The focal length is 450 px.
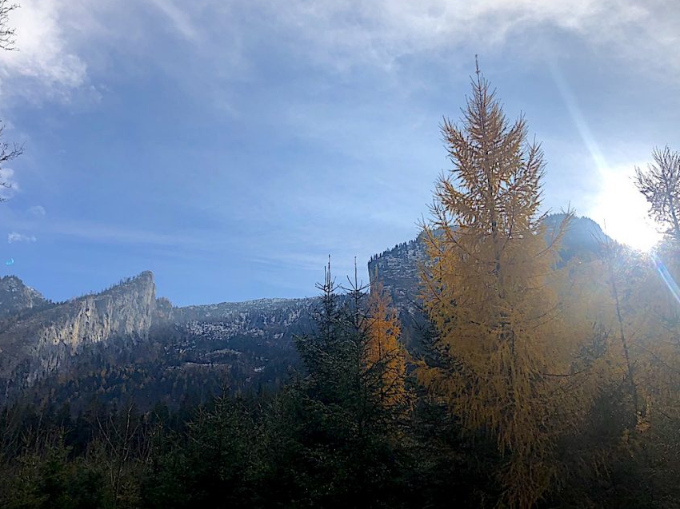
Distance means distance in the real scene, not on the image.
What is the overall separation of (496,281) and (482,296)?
41cm

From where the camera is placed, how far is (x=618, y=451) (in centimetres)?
909

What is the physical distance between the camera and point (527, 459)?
799 cm

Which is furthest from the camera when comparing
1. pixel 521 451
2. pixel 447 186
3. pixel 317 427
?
pixel 317 427

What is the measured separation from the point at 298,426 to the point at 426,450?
3.59m

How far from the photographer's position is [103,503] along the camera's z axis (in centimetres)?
2107

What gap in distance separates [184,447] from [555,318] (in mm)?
15716

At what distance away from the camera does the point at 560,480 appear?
802 centimetres

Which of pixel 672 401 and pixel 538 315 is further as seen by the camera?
pixel 672 401

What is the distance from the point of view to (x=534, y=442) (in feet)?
26.2

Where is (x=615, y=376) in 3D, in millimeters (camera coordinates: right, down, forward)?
(5413, 2407, 8879)

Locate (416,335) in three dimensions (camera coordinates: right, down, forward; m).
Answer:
(2.89, 3.06, 16.99)

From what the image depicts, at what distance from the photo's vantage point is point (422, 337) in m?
14.4

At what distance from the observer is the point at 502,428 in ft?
26.7

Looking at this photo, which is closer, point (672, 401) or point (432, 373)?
point (432, 373)

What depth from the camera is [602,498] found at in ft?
29.5

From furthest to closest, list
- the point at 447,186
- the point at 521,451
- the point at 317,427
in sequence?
the point at 317,427
the point at 447,186
the point at 521,451

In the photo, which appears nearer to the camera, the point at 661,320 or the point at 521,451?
the point at 521,451

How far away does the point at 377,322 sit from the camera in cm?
2000

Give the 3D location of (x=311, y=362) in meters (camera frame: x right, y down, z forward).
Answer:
(-0.96, 3.68, 15.25)

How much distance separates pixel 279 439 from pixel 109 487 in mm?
15650

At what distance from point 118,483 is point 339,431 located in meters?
17.1

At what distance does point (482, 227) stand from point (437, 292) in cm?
167
